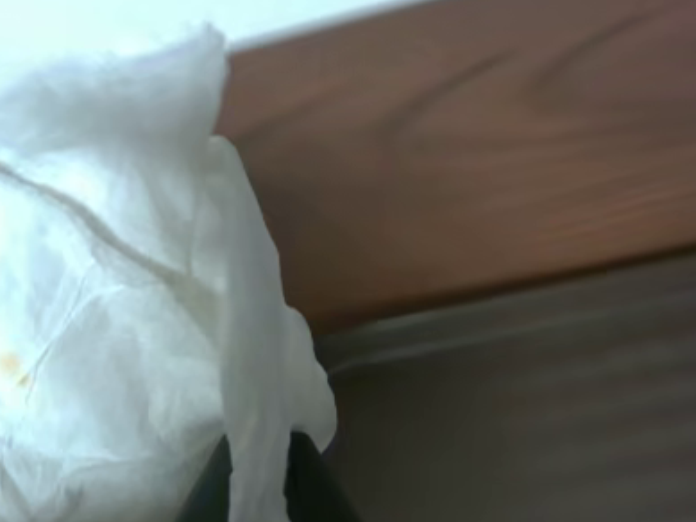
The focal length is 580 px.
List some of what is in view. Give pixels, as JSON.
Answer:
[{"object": "crumpled white paper", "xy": [102, 308]}]

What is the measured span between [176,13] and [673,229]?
1.014 ft

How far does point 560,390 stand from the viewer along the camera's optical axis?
0.915 ft

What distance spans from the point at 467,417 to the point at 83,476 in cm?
20.4

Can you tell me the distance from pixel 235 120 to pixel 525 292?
0.20m

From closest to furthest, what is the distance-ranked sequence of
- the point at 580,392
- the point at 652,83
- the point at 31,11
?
1. the point at 580,392
2. the point at 31,11
3. the point at 652,83

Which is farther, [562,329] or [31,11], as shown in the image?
[31,11]

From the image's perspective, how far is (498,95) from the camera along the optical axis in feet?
1.20

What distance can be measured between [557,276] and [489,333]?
4.8 centimetres

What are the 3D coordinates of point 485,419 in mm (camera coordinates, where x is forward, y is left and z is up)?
(274, -61, -72)

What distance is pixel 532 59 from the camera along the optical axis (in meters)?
0.38

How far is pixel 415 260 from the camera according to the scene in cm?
31.6

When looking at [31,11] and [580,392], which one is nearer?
[580,392]

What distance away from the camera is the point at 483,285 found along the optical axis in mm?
307

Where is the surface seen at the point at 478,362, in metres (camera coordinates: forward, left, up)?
(0.286, -0.060, -0.048)

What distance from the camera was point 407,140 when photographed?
1.157 feet

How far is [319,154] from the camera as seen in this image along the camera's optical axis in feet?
1.15

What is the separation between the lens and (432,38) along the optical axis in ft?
1.28
